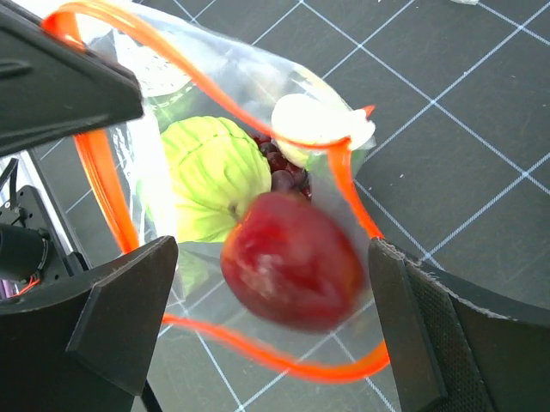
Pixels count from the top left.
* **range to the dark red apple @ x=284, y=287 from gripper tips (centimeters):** 2
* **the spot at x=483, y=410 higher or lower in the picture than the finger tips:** lower
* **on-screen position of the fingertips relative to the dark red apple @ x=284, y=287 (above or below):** above
